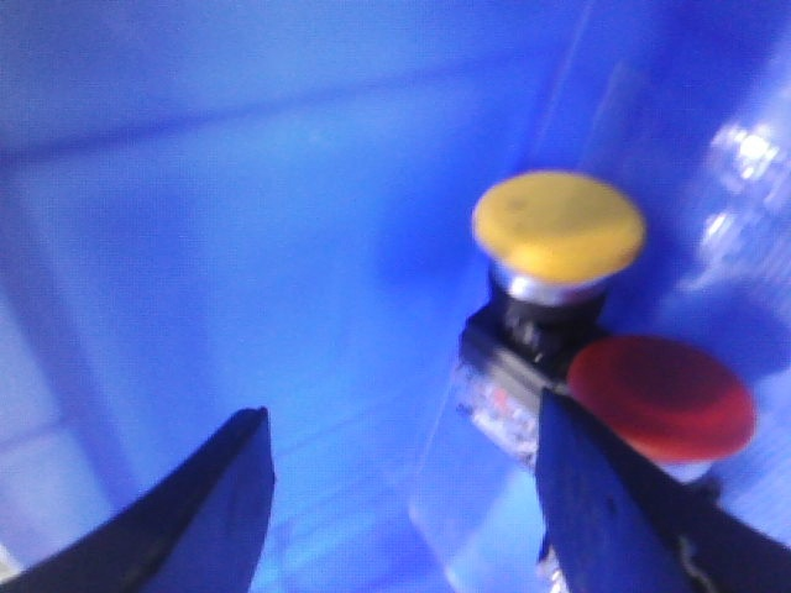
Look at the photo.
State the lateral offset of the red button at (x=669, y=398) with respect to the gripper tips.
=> 55 millimetres to the right
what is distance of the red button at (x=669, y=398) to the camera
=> ~129 millimetres
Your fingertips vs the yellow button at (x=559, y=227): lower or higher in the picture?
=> lower
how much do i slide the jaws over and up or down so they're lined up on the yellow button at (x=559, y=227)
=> 33 millimetres to the right, 35 millimetres up
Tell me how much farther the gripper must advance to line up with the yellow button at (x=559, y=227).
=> ~32 millimetres
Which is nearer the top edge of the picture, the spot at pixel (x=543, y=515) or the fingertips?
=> the fingertips
